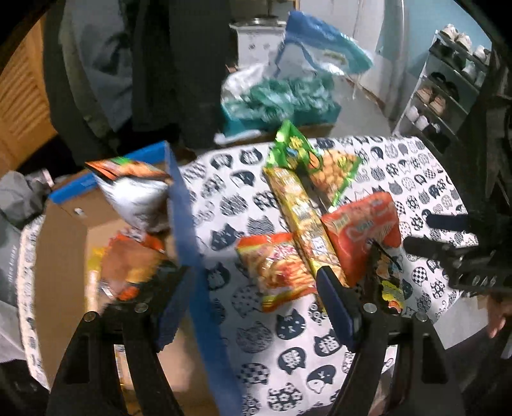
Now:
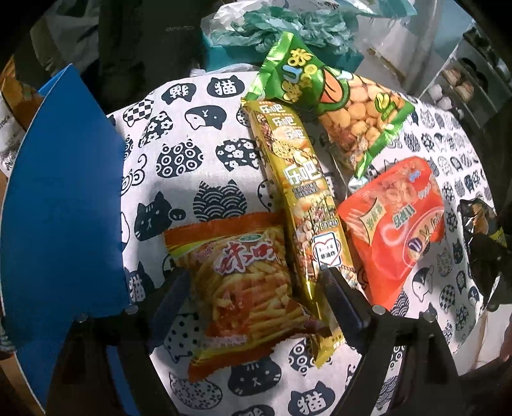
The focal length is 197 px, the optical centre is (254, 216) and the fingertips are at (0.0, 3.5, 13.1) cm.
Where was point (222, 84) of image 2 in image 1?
[248, 154]
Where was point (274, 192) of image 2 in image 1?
[288, 220]
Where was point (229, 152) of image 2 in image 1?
[260, 200]
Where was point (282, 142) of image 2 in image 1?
[289, 193]
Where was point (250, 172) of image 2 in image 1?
[273, 210]
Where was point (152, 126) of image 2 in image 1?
[210, 183]
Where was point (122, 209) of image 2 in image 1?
[197, 234]
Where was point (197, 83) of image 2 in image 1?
[232, 154]
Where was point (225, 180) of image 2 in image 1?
[261, 215]
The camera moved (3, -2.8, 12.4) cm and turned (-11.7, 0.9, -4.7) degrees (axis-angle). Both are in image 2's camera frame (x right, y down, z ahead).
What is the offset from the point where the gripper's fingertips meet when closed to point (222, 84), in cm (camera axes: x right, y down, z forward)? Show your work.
Match in image 1: (248, 154)
Lens distortion: too large to triangulate
Depth by eye ≈ 17.3 cm
Right of the camera ≈ -3.5 cm
Down from the camera ≈ -14.1 cm
From the fingertips = (right, down, depth) - fingertips = (-3.5, -14.1, 17.3) - (0.0, 3.5, 13.1) = (-3.5, -17.6, 4.2) cm
Between the fingers? no
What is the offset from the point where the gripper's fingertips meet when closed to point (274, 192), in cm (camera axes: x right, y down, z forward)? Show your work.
Match in image 1: (288, 220)
Lens distortion: small
Corrected for the turn = (288, 220) rotated by (11.7, -0.9, 4.7) degrees = (287, 182)
Parallax in x = 287 - 274 = 13 px
Pixels from centre = 287 - 254 = 33 px
Depth = (focal length × move right - pixels from centre × move ahead) / parallax = (197 × 3 - 33 × 12.4) / 13 = (591 - 409.2) / 13 = 181.8 / 13 = 14.0 cm
Right of the camera = (x - centre x) × depth / focal length = (274 - 254) × 14.0 / 197 = 1.4 cm
Down from the camera = (y - centre y) × depth / focal length = (192 - 216) × 14.0 / 197 = -1.7 cm
From the fingertips = (right, down, depth) - fingertips = (1.4, -1.7, 14.0) - (0.0, 3.5, 13.1) = (1.4, -5.2, 0.9) cm
Between the fingers? no
